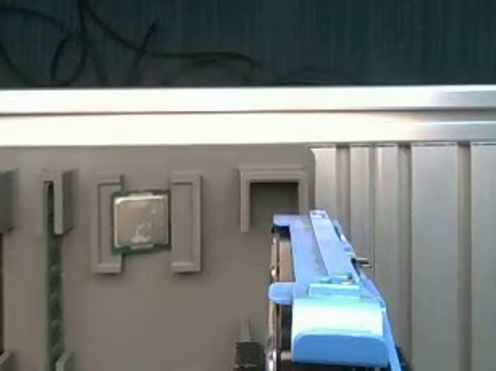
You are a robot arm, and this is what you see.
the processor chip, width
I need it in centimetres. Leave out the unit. 3.4
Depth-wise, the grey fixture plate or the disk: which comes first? disk
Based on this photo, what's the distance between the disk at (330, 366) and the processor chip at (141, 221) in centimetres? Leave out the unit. 28.1
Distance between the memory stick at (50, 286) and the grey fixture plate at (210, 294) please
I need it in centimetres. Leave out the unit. 9.5
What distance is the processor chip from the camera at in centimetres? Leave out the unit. 38.4
